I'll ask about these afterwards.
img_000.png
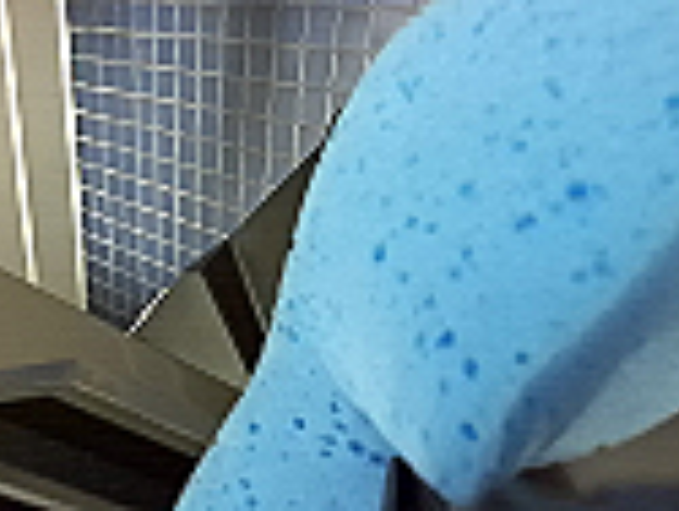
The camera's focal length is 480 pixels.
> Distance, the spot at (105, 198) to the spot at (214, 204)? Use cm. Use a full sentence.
Measured in 3D, the distance from the spot at (105, 198) to the spot at (214, 204) is 32.6cm.
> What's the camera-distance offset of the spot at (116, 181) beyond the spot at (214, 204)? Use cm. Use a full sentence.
In this image, the spot at (116, 181) is behind the spot at (214, 204) by roughly 14.0cm.
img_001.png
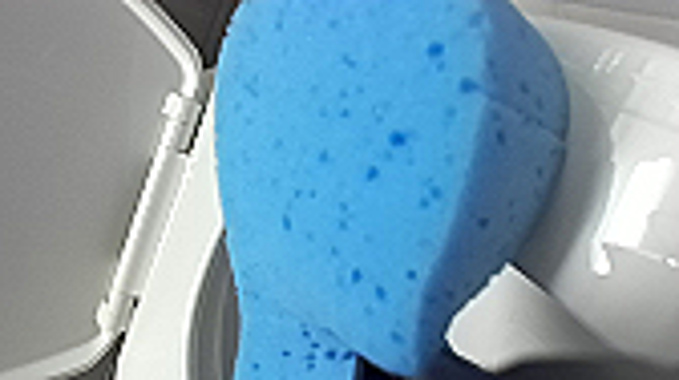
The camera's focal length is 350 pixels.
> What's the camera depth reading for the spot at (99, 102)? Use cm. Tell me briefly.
The depth of the spot at (99, 102) is 26.3cm.
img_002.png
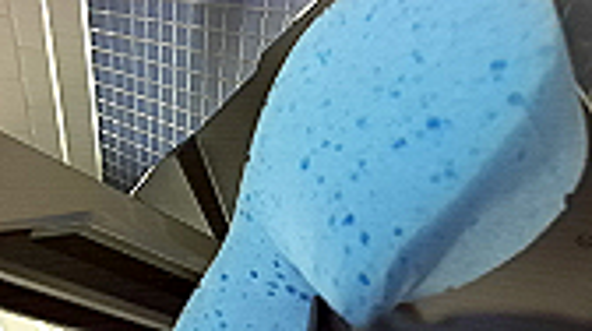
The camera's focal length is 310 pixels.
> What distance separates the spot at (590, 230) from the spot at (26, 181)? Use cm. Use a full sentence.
The segment joining the spot at (590, 230) and the spot at (26, 181) has a length of 38.5cm.
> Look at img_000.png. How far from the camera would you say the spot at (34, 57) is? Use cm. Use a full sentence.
The z-distance from the camera to the spot at (34, 57) is 92.6cm.
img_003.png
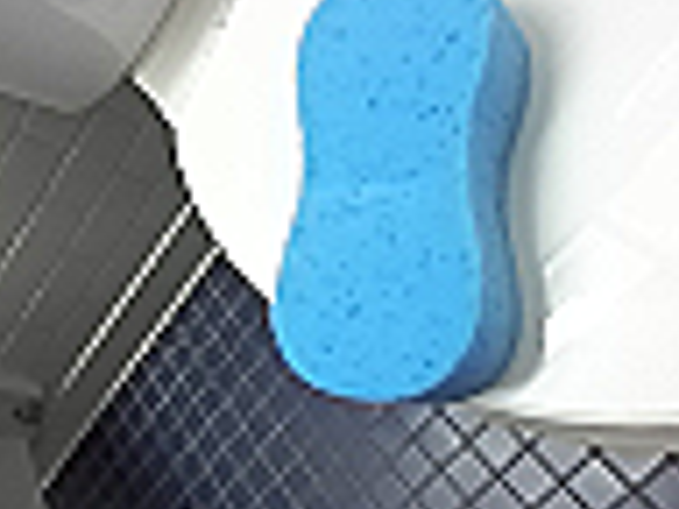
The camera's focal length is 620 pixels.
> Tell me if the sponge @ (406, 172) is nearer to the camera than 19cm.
No
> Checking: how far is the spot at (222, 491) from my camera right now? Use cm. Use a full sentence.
Judging by eye, the spot at (222, 491) is 98.2cm from the camera.
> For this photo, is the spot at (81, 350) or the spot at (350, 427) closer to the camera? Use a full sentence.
The nearer to the camera, of the spot at (81, 350) and the spot at (350, 427), is the spot at (350, 427).
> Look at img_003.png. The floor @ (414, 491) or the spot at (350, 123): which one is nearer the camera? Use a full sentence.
Of the floor @ (414, 491) and the spot at (350, 123), the lower depth value goes to the spot at (350, 123).
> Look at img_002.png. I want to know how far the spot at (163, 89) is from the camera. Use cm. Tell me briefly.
The spot at (163, 89) sits 82.6cm from the camera.
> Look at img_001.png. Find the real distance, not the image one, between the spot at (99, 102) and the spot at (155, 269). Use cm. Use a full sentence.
From the spot at (99, 102) to the spot at (155, 269) it is 13.7cm.
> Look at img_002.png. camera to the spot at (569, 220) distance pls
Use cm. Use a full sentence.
The distance from the camera to the spot at (569, 220) is 22.2cm.
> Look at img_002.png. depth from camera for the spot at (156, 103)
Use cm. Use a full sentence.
In camera coordinates, the spot at (156, 103) has a depth of 85.8cm.
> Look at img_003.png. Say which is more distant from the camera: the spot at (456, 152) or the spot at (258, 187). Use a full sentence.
Looking at the spot at (456, 152) and the spot at (258, 187), the one further back is the spot at (258, 187).
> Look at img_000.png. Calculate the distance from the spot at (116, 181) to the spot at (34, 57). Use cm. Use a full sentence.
The actual distance between the spot at (116, 181) and the spot at (34, 57) is close to 27.5cm.
